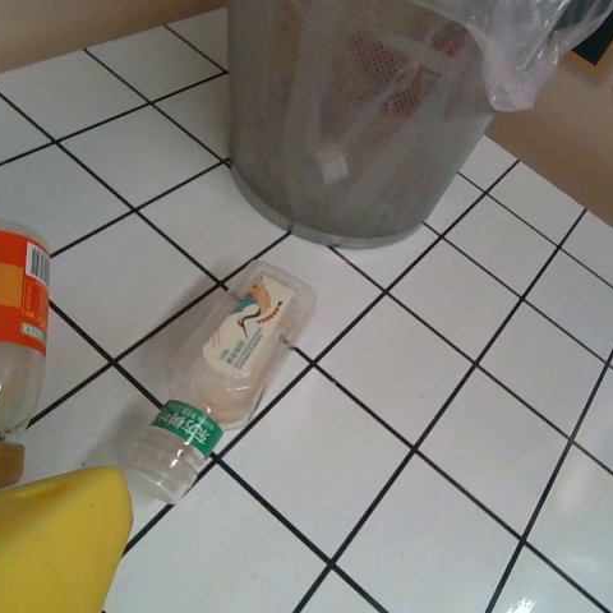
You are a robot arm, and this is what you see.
Is the orange-labelled bottle at (x=3, y=346) located at a straight-line distance of at most 400mm from the gripper's fingertips?
Yes.
Which 3D move takes the flattened green-labelled bottle at (x=226, y=376) to the orange-labelled bottle at (x=3, y=346), stated as camera left/right, up/down and forward/back distances? I need it in mm. Positive means right and down and forward.
-121, -19, -22
